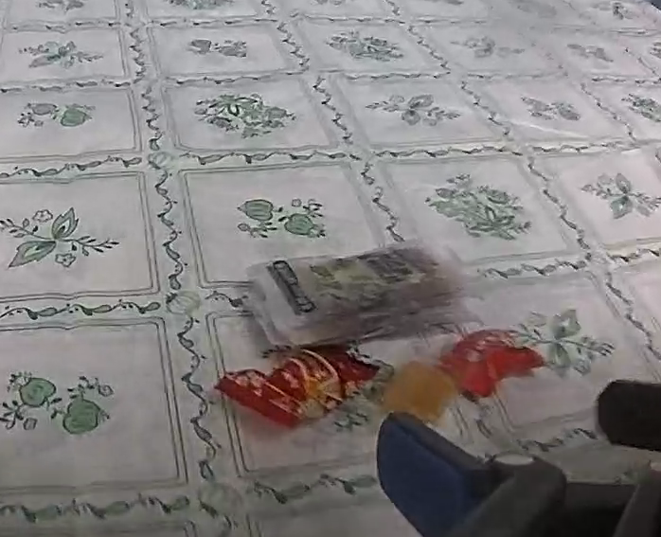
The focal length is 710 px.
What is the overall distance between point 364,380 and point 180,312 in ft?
0.250

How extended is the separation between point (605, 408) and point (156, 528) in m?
0.141

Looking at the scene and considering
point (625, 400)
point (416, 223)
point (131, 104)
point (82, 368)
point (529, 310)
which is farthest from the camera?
point (131, 104)

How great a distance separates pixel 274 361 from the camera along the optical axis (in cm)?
26.0

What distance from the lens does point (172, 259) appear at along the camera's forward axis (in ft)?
0.947

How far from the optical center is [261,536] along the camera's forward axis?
208mm

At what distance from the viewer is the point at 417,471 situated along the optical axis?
0.128 metres

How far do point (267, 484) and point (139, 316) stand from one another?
3.35 inches

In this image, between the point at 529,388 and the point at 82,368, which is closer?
the point at 82,368

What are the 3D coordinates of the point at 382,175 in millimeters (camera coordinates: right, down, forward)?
(26, -46, 354)

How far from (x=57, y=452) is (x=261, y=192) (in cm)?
16.1

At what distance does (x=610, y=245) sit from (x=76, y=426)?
0.268 meters

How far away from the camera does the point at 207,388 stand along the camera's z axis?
0.246 meters

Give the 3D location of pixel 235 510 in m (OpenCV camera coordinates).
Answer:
(-0.028, 0.076, 0.213)

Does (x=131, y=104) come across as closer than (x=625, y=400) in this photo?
No

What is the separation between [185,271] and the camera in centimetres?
28.5

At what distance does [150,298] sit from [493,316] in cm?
14.3

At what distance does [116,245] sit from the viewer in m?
0.289

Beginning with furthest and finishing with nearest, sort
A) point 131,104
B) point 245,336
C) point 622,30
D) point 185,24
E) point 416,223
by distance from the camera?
point 622,30 → point 185,24 → point 131,104 → point 416,223 → point 245,336

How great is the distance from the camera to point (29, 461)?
0.209 meters

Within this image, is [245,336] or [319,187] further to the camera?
[319,187]

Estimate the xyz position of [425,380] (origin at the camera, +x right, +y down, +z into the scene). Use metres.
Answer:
(0.035, 0.040, 0.255)

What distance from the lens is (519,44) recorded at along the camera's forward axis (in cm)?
51.2
